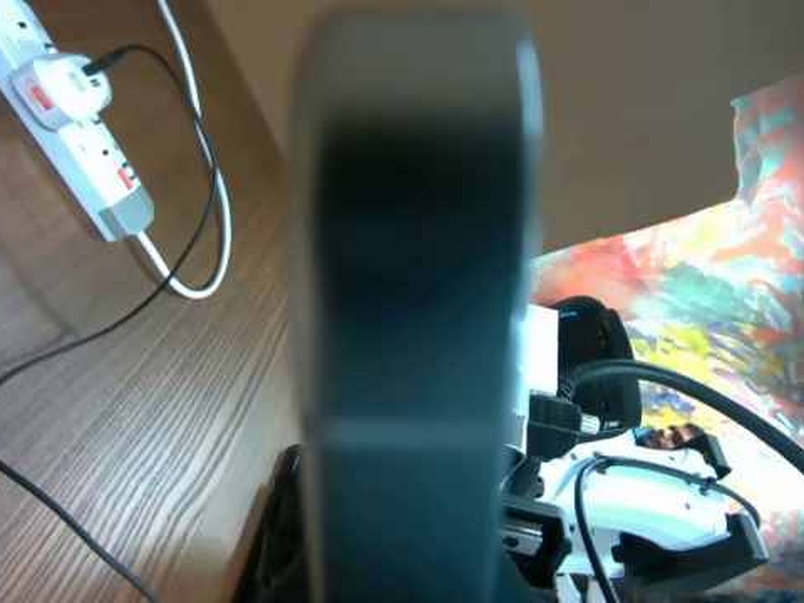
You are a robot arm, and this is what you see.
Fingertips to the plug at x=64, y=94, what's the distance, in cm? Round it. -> 44
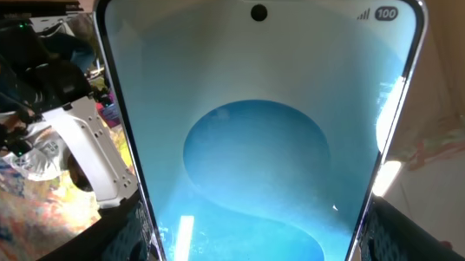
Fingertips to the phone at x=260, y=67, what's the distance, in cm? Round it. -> 5
